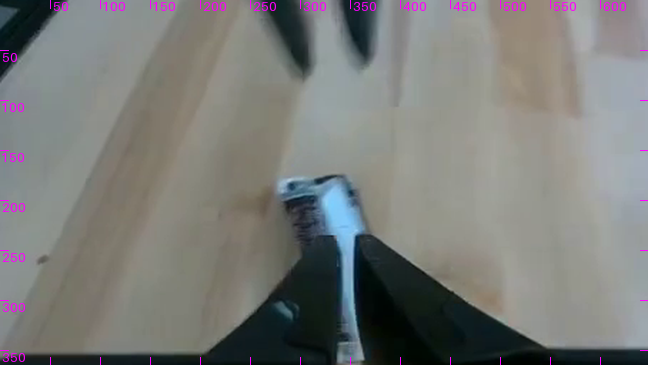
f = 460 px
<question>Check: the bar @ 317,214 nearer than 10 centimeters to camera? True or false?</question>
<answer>False.</answer>
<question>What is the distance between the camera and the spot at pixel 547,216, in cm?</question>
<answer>Approx. 18.7 centimeters.</answer>
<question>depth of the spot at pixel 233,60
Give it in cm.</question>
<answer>Approx. 22.9 centimeters.</answer>
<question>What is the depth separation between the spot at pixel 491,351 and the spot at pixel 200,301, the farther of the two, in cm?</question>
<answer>Approx. 10.1 centimeters.</answer>
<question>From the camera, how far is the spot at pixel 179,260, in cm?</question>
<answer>Approx. 16.8 centimeters.</answer>
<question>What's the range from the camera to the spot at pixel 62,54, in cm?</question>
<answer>Approx. 22.5 centimeters.</answer>
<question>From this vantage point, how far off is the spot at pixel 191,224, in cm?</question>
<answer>Approx. 17.6 centimeters.</answer>
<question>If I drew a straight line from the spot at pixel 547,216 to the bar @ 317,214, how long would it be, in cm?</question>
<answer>Approx. 9.4 centimeters.</answer>
